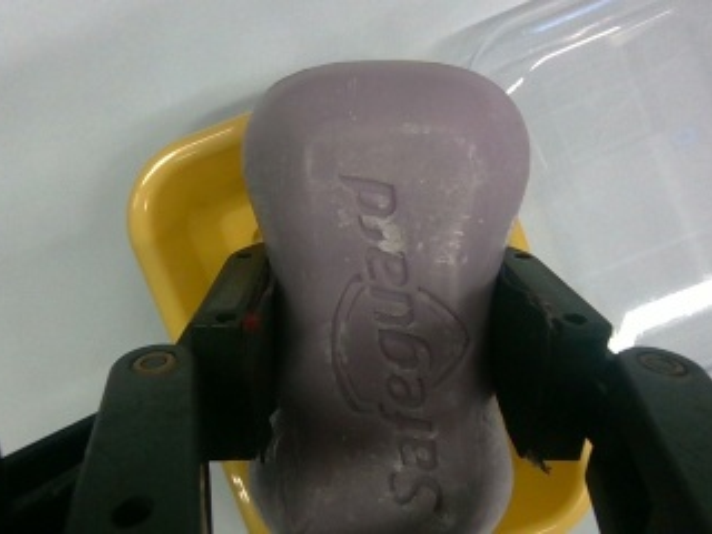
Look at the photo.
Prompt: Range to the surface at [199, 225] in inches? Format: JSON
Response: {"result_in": 5.3}

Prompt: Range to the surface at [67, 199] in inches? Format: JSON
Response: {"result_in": 5.9}

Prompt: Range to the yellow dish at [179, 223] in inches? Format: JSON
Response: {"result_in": 5.0}

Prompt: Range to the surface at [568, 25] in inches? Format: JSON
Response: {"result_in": 6.0}

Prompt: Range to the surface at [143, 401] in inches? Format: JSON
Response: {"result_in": 2.3}

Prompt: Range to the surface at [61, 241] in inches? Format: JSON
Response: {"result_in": 5.9}

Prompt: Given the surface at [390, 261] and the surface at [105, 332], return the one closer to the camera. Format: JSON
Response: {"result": "surface at [390, 261]"}

